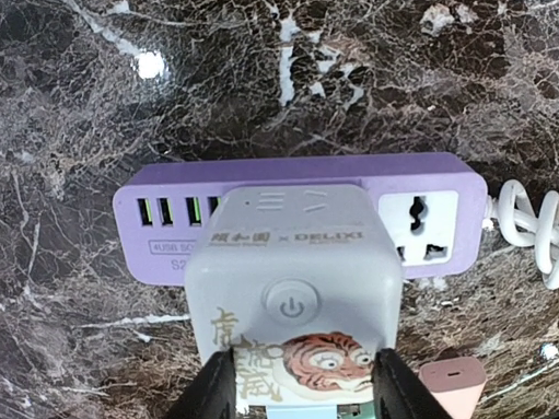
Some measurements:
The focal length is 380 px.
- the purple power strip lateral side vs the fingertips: left
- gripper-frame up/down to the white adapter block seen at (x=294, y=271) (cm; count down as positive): -3.0
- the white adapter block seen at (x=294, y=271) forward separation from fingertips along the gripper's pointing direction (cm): 0.6
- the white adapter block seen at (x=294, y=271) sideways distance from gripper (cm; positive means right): -0.4
